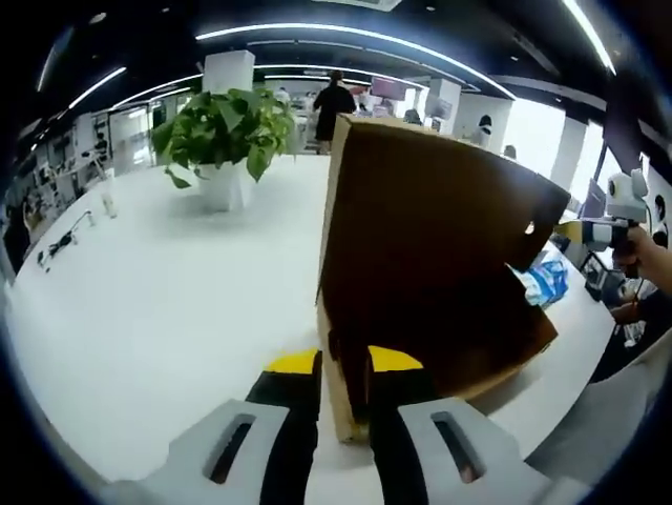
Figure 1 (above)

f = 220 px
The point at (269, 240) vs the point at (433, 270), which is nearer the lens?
the point at (433, 270)
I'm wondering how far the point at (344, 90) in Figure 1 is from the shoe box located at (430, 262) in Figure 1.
around 108.8 inches
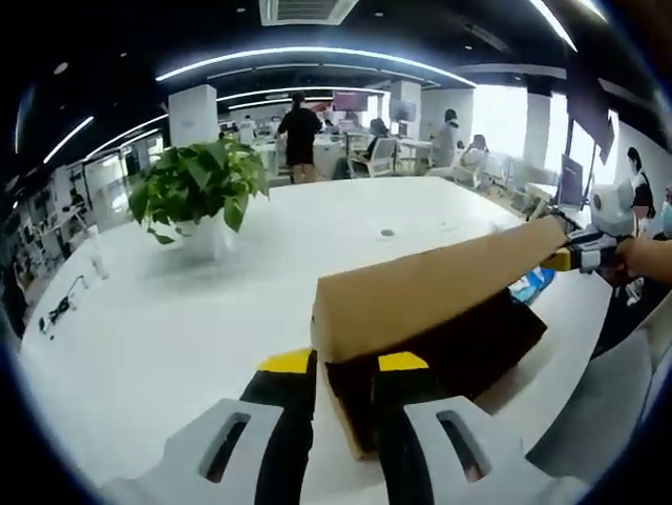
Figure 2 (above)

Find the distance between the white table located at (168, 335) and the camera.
around 11.4 inches
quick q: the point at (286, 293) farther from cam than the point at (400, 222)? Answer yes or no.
no
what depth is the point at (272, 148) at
around 111.3 inches
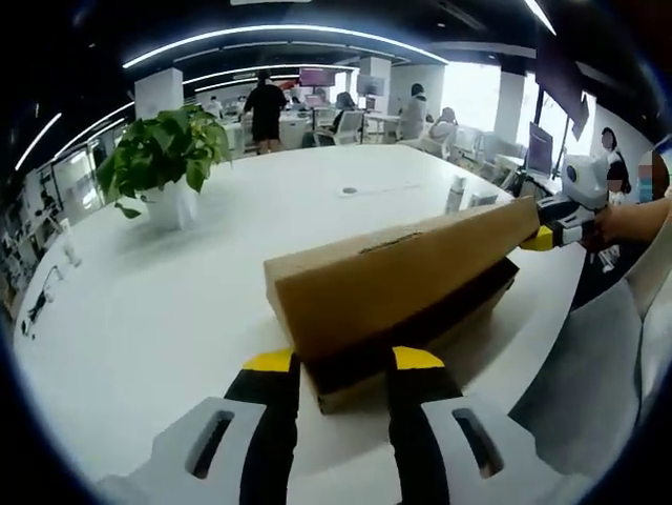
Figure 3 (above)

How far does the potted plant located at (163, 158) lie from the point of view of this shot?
around 12.0 inches
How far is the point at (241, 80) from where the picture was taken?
around 171.1 inches
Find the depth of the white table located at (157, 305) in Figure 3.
around 10.4 inches
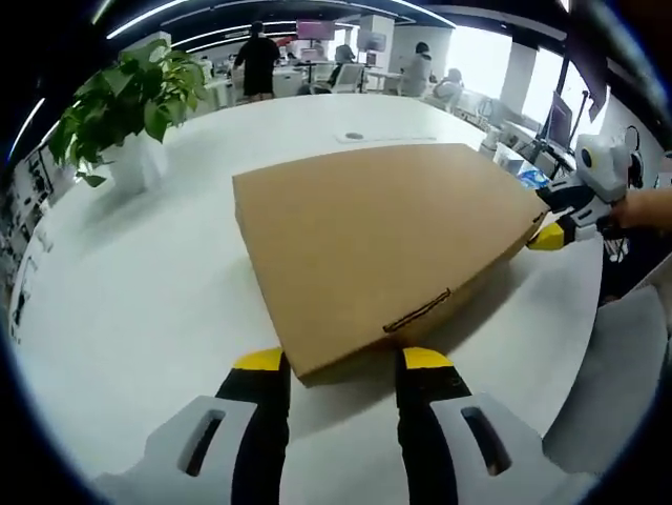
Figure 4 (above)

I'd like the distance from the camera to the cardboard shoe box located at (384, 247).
around 4.5 inches
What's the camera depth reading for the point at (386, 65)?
around 156.5 inches
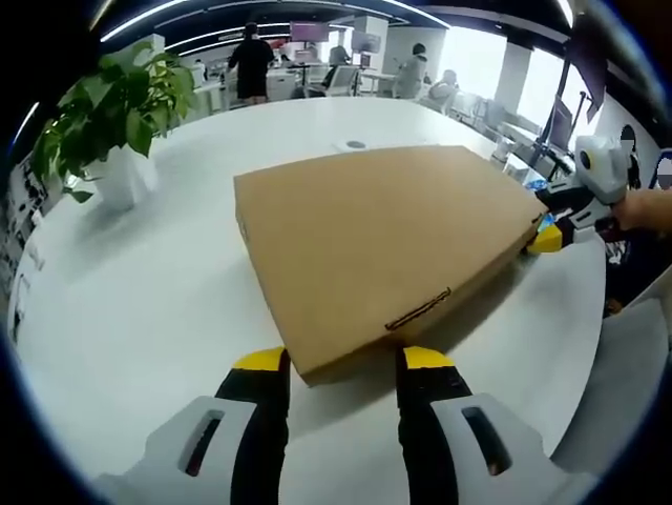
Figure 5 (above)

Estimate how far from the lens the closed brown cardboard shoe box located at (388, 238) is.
around 4.7 inches
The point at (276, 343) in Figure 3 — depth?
around 9.7 inches
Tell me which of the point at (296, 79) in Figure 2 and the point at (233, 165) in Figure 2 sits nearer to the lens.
the point at (233, 165) in Figure 2
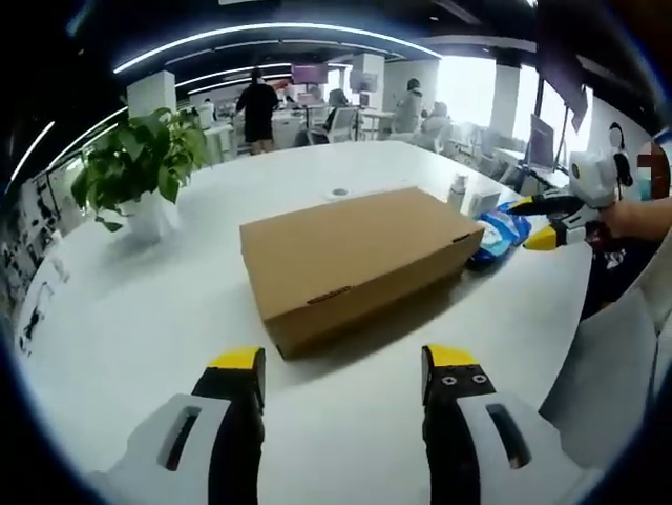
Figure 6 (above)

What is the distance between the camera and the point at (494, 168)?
around 79.1 inches
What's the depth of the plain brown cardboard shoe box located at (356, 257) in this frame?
around 8.6 inches
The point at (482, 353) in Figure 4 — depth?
around 6.4 inches
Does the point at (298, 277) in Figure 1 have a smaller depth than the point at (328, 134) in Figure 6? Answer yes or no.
yes
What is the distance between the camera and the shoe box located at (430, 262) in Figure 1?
around 9.1 inches
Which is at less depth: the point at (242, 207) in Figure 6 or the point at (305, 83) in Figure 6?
the point at (242, 207) in Figure 6
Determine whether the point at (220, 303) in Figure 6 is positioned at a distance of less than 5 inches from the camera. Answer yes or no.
no
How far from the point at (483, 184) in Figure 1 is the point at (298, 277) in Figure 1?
around 11.4 inches
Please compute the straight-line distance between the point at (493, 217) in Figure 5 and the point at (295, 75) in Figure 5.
around 121.5 inches
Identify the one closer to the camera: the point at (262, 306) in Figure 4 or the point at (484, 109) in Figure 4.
the point at (262, 306) in Figure 4
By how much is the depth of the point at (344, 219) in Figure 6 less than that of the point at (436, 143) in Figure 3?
93.5 inches
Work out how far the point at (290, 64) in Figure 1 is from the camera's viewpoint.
around 171.2 inches
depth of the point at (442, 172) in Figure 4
around 7.0 inches
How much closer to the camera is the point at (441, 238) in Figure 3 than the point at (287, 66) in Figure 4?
100.1 inches
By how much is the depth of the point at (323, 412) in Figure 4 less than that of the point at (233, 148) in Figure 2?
12.7 inches
